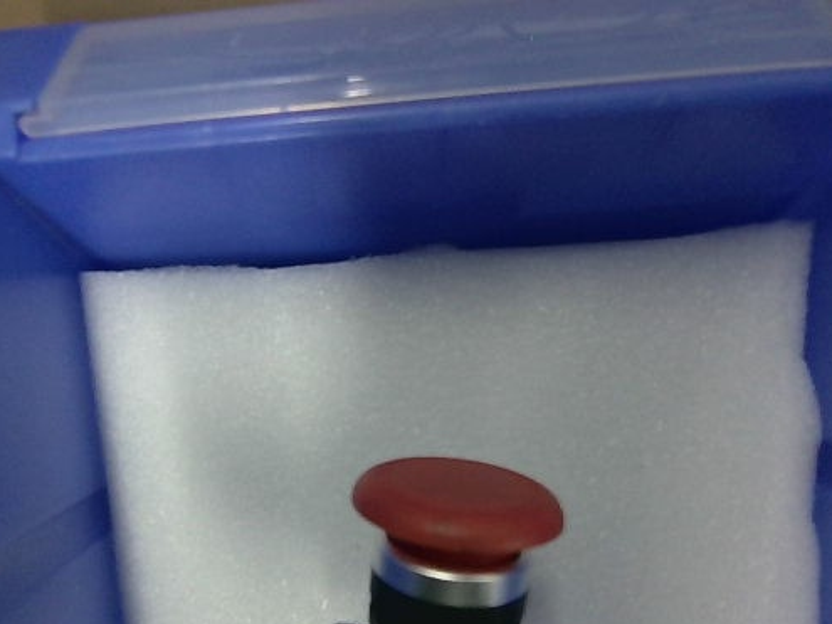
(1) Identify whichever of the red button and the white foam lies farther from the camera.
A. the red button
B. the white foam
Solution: B. the white foam
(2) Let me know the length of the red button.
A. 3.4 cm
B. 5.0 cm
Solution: A. 3.4 cm
